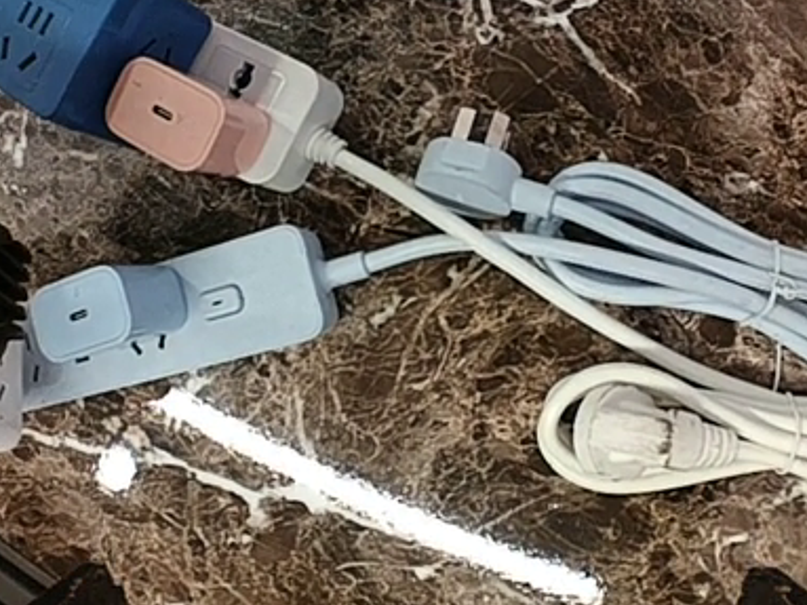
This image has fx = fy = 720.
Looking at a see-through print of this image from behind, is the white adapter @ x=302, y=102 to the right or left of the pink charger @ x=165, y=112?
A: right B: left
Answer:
B
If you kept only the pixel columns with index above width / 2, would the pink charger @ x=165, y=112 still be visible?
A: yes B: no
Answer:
B
